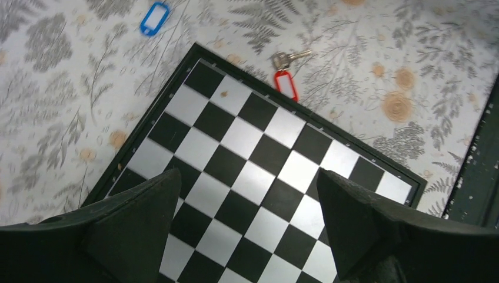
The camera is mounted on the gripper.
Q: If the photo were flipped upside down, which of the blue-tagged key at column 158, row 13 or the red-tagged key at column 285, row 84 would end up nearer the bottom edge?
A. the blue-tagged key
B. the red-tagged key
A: A.
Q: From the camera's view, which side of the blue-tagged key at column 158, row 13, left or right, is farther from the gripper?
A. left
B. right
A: A.
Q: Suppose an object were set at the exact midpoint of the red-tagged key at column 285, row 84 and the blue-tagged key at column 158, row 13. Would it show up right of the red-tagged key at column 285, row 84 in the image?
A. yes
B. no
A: B.
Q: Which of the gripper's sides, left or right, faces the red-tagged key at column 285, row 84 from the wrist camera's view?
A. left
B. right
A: B.
